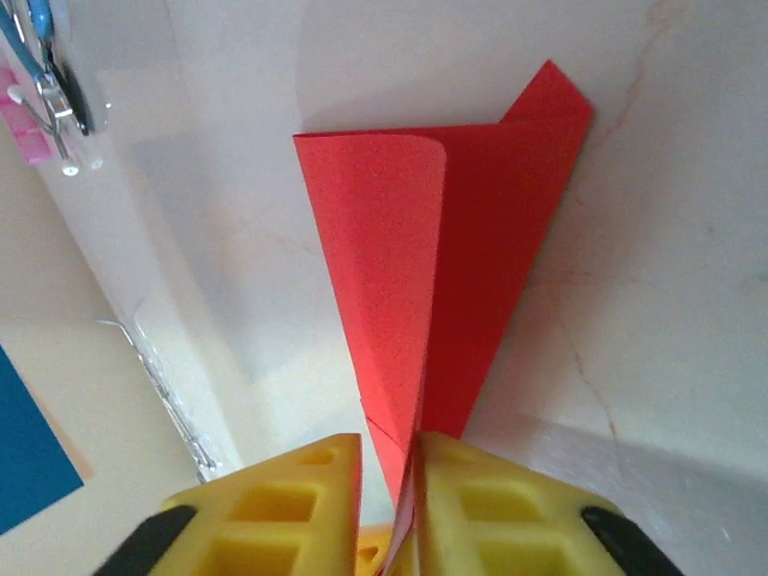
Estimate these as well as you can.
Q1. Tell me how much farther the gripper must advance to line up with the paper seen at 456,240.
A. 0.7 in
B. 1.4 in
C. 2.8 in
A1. A

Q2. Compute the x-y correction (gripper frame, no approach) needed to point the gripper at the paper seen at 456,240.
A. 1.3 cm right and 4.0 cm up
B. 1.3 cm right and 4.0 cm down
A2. A

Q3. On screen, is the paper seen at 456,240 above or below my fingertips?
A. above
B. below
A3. A

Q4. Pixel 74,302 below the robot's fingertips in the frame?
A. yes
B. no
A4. B

